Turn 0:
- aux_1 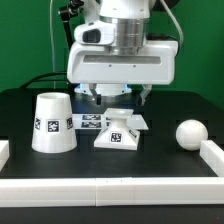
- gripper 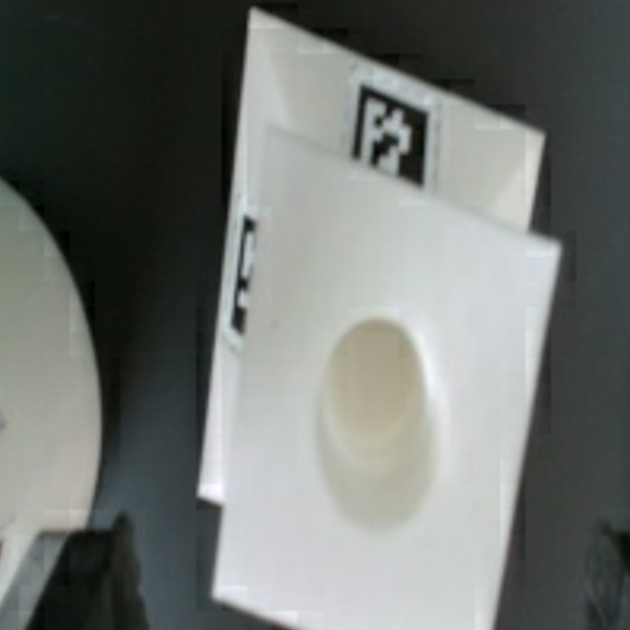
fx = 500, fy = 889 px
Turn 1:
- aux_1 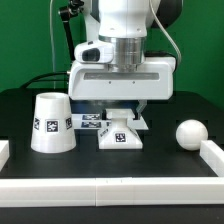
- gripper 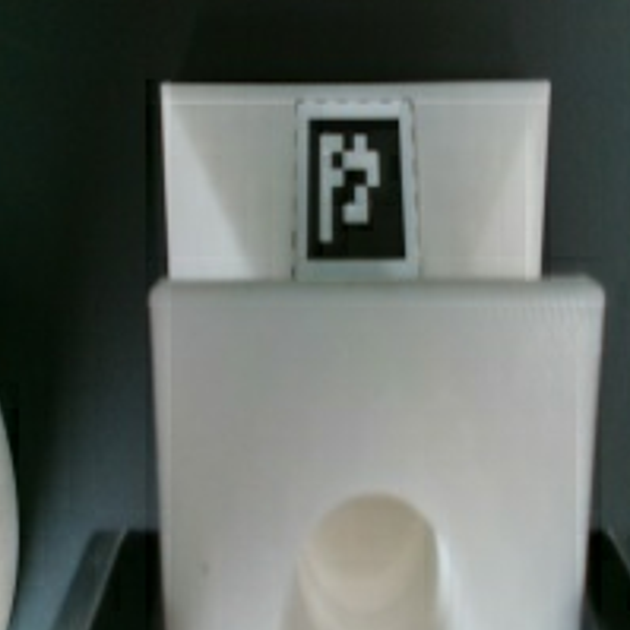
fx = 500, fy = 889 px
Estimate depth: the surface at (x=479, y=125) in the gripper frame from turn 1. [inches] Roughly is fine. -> 4
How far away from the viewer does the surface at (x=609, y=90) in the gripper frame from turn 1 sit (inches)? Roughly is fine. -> 5
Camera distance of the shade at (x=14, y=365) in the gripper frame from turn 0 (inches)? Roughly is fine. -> 5
